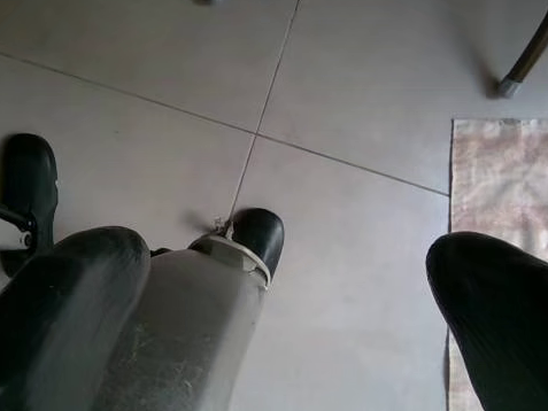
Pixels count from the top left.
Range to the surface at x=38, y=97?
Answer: 617 millimetres
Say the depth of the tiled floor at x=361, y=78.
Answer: 654 millimetres
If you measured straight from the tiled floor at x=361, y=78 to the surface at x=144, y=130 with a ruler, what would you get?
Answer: 310 millimetres
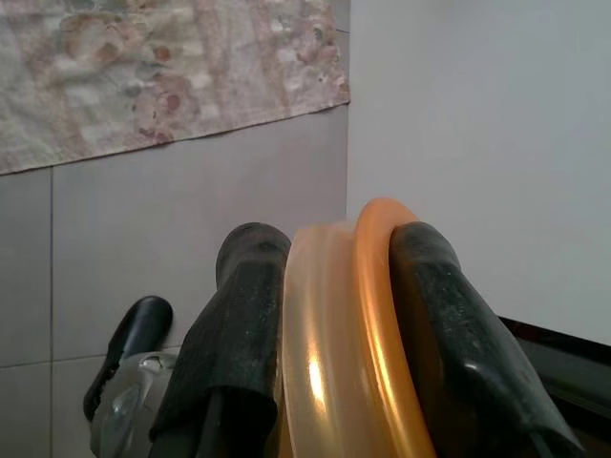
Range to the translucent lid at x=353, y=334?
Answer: 65 millimetres
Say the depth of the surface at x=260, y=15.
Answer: 667 millimetres
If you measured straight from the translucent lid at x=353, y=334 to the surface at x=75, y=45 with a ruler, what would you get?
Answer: 671 millimetres
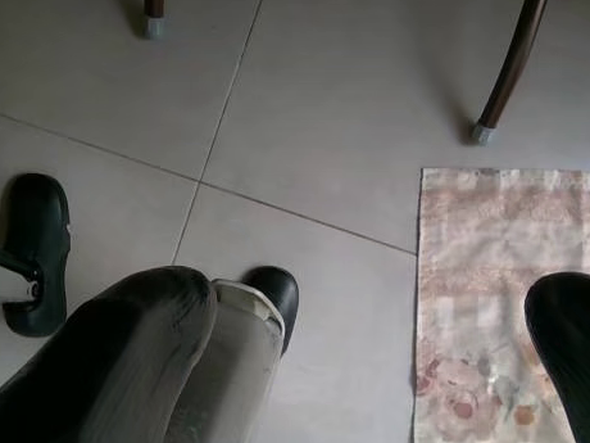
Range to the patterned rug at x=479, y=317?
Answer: 632 millimetres
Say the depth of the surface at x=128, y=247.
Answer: 661 millimetres
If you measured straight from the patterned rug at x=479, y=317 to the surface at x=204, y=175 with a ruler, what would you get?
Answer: 386 millimetres
